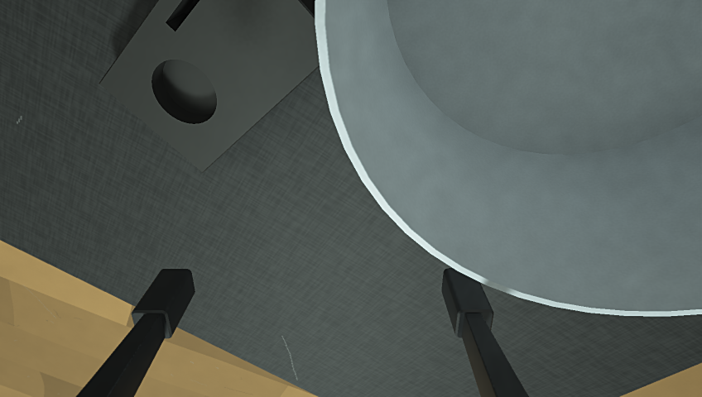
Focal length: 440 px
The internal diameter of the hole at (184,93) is 0.026 m.
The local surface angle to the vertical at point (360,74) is 2 deg.
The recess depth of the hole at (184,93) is 0.008 m.
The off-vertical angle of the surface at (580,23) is 90 deg.
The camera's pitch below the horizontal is 52 deg.
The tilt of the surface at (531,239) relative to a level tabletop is 88 deg.
